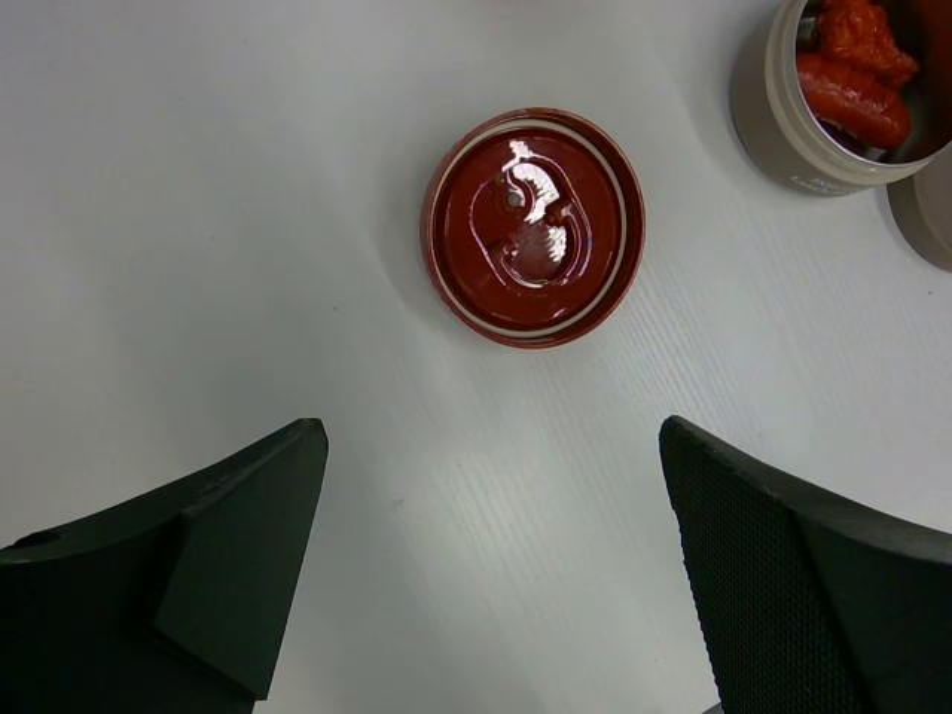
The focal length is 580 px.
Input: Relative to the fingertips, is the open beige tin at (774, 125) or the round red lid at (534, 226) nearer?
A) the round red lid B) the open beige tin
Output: A
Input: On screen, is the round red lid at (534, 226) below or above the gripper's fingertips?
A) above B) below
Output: A
